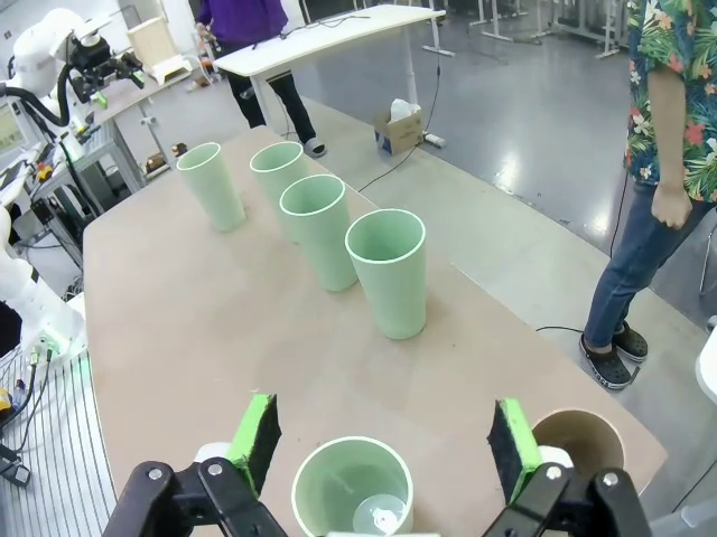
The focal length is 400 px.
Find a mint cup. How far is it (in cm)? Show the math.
Position in the image: (387, 239)
Edge pixels: (357, 274), (425, 274)
Apparent size = 425 − 357 = 68 px
Actual size ≈ 7.4 cm
Distance = focal length × actual size / apparent size = 400 × 7.4 / 68 = 43.5 cm
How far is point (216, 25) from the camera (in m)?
2.020
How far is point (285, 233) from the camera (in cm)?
71.1
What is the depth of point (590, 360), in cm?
129.7
